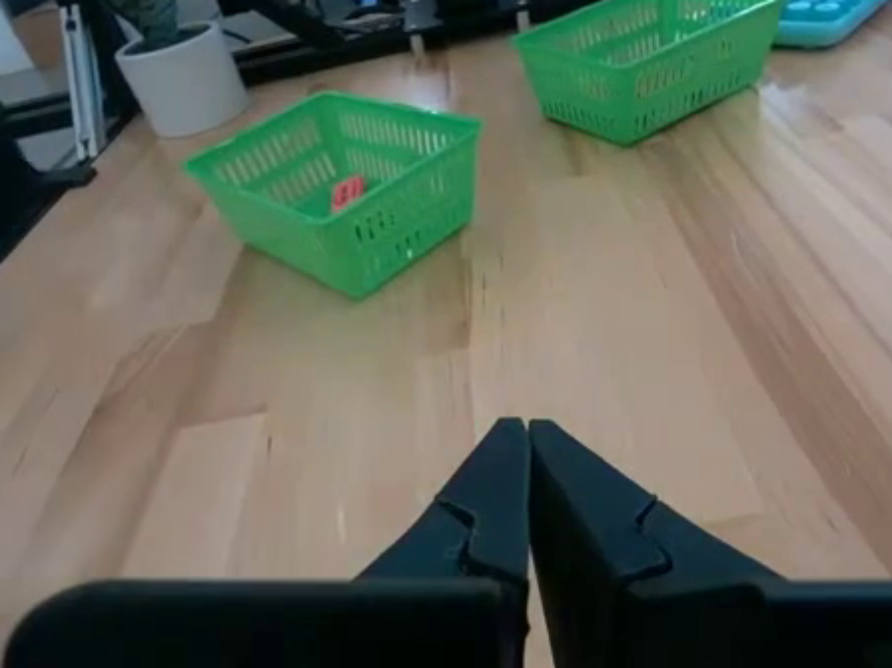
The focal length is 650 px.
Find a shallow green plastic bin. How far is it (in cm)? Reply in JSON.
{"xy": [340, 138], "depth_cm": 42.7}
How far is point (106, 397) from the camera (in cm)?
31.1
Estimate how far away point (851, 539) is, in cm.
19.4
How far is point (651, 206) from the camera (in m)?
0.35
